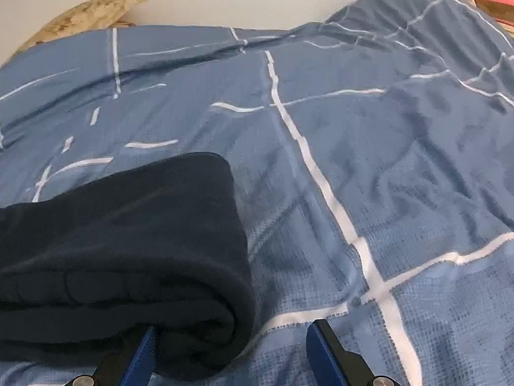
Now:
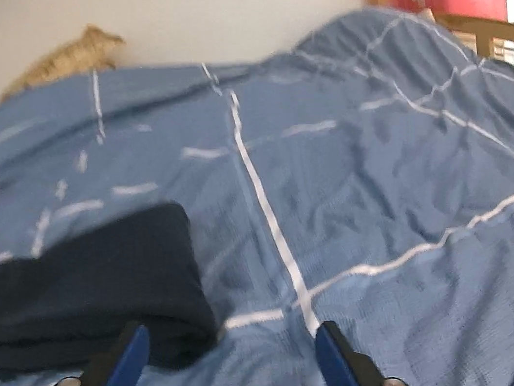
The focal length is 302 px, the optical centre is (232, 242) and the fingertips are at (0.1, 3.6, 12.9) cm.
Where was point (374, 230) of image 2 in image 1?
[452, 208]
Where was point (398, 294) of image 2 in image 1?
[492, 291]
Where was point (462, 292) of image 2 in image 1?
out of view
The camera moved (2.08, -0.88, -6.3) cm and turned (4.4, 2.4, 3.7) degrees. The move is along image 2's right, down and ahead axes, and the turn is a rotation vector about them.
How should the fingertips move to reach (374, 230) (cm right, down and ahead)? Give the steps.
Same point in image 1: (452, 208)
Lens distortion: too large to triangulate
Depth ≈ 23.2 cm
Right of the camera ≈ 11.9 cm
Down from the camera ≈ -1.1 cm
Offset = (right, down, depth) - fingertips = (11.9, -1.1, 23.2) - (0.1, 3.6, 12.9) = (11.8, -4.7, 10.3) cm
Between the fingers? no
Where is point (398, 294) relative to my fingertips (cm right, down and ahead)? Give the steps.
Same point in image 1: (492, 291)
Lens distortion: too large to triangulate
Depth ≈ 17.8 cm
Right of the camera ≈ 11.1 cm
Down from the camera ≈ 3.4 cm
Offset = (right, down, depth) - fingertips = (11.1, 3.4, 17.8) - (0.1, 3.6, 12.9) = (11.0, -0.2, 4.9) cm
Between the fingers? no
